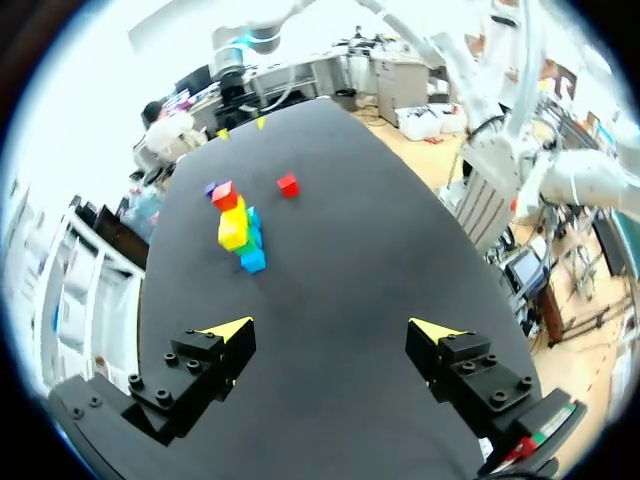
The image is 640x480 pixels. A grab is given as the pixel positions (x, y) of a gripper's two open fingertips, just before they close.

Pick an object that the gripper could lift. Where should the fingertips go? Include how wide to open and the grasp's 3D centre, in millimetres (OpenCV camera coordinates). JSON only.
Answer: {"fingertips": [[215, 217], [246, 203]], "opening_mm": 57, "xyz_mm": [-151, -53, 294]}

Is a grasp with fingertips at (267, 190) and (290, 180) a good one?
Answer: No

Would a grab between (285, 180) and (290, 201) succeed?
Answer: Yes

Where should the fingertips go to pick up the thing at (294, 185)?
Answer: [[278, 194], [301, 184]]

